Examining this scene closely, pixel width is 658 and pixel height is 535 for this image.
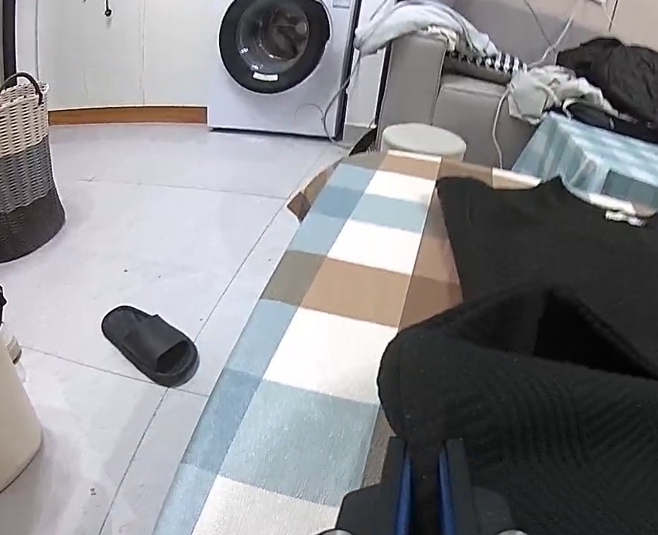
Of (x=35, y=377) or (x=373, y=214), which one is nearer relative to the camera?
(x=373, y=214)

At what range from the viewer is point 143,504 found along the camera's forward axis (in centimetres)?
69.6

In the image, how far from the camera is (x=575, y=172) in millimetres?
1225

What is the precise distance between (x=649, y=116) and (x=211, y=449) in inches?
79.28

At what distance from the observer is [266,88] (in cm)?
203.7

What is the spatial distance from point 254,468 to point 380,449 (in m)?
0.069

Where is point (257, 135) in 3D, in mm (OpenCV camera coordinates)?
(-367, -657, 2253)

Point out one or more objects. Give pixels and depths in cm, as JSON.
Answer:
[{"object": "washing machine", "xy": [280, 48], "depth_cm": 202.4}]

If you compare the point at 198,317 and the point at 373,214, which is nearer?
the point at 373,214

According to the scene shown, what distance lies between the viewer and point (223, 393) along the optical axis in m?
0.264

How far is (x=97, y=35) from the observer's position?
86.49 inches

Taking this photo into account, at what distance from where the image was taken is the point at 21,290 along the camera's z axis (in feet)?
3.862

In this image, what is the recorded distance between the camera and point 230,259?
1.349m

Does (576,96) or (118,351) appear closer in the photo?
(118,351)

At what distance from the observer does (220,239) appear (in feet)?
4.711

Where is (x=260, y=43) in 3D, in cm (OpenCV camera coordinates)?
(-36.1, -106.5, 203.6)

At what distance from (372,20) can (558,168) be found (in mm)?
1011

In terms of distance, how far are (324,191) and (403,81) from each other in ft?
4.686
